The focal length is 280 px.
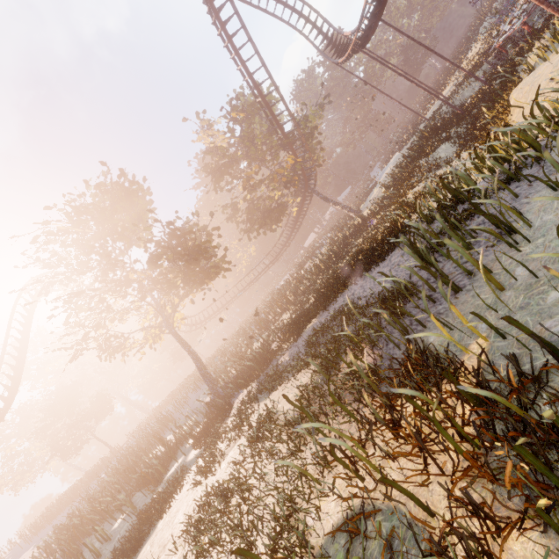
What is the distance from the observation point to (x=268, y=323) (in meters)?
25.1

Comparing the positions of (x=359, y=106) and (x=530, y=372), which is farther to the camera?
(x=359, y=106)

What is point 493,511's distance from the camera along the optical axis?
2191mm

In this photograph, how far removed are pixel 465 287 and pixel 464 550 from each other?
12.4 feet

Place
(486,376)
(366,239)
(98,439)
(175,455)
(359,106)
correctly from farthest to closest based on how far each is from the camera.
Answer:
(359,106) → (98,439) → (366,239) → (175,455) → (486,376)

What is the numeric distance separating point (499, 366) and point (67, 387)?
49588 mm

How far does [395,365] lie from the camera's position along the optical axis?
16.3 ft

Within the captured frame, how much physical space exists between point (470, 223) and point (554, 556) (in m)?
6.17

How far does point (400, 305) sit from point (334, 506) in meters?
3.90

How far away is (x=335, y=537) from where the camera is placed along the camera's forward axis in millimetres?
3353

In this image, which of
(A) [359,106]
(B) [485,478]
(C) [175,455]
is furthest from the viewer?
(A) [359,106]

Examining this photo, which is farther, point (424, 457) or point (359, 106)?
point (359, 106)

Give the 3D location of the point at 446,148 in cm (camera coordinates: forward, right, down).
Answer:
(1767, 1054, -827)

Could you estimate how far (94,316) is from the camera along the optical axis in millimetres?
18195

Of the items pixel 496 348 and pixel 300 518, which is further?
pixel 300 518

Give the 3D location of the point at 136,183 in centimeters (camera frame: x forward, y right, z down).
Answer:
(1756, -890, -599)

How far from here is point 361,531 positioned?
9.20 ft

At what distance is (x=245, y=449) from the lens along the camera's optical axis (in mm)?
7729

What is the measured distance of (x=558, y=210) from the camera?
4201 millimetres

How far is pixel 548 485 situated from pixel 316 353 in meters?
6.56

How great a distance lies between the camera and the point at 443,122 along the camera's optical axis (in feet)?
70.3

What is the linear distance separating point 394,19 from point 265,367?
90531mm

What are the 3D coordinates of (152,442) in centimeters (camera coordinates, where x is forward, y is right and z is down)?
(2230, -1005, 1291)
